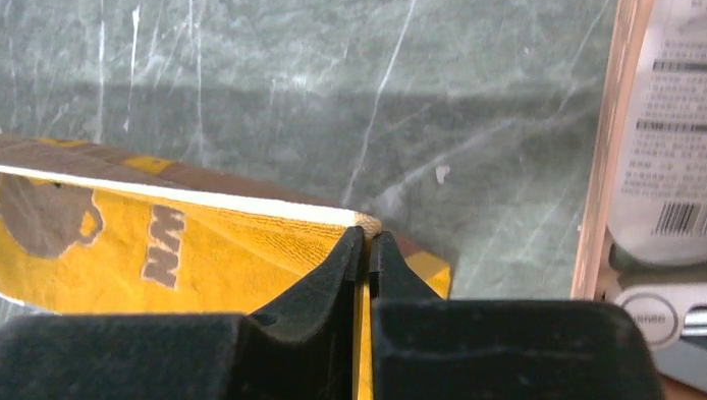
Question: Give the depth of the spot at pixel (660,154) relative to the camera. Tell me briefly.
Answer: Looks like 0.158 m.

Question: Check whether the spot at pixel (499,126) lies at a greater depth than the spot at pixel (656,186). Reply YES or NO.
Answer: YES

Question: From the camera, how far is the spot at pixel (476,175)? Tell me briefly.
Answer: 0.229 m.

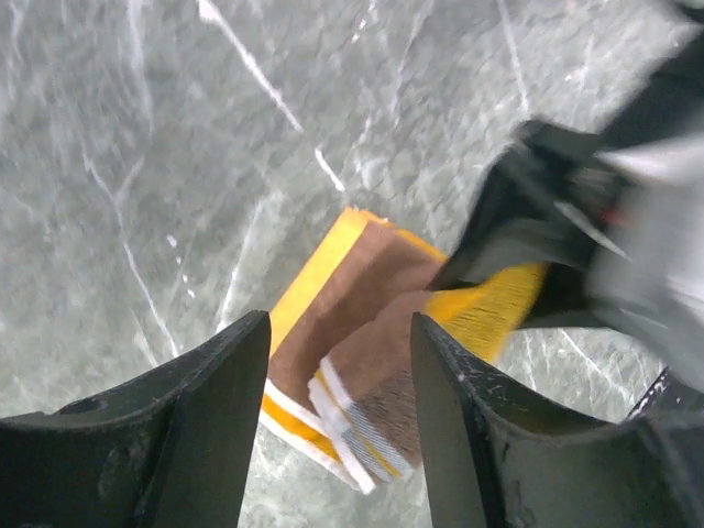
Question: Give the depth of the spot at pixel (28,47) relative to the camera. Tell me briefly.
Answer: Looks like 0.241 m.

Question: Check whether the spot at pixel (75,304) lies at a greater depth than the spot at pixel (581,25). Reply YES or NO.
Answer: NO

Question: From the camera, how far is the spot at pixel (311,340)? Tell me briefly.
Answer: 0.258 m.

